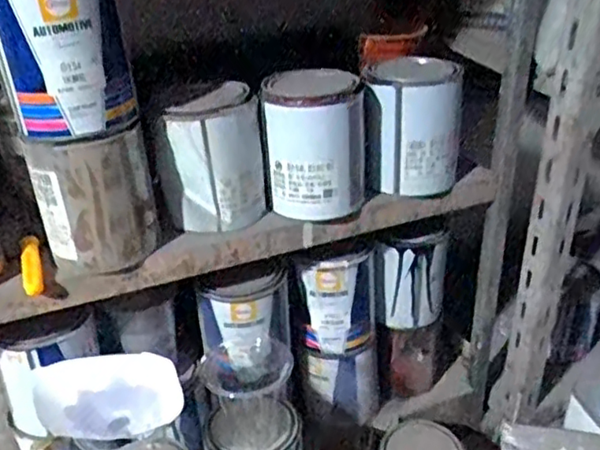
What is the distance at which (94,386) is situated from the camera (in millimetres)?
599

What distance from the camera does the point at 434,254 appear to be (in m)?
0.777

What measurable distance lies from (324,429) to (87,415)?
35.8 centimetres

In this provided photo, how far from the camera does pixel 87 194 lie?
55.3 centimetres

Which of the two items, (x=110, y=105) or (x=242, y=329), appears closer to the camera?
(x=110, y=105)

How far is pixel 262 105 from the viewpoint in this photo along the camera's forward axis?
625 mm

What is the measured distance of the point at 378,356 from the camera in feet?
2.775

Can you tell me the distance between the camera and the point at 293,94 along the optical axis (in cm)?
61.5

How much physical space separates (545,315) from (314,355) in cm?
30.9

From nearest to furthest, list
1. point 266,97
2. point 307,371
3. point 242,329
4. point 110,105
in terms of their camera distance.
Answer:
point 110,105 < point 266,97 < point 242,329 < point 307,371

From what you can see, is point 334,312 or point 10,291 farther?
point 334,312

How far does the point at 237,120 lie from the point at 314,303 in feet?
0.866

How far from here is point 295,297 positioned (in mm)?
769

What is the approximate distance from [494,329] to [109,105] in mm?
581

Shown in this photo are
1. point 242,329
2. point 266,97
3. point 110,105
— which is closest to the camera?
point 110,105

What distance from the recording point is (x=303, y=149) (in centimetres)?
61.9

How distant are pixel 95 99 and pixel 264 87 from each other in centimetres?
17.6

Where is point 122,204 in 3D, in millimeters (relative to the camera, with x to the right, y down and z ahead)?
(-164, -19, 580)

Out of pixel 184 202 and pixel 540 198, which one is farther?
pixel 540 198

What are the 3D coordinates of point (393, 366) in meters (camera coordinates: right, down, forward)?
(0.132, 0.199, 0.885)

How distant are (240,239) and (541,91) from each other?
13.94 inches

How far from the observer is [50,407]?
577mm

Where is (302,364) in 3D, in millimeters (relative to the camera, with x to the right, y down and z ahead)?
(3, 181, 813)
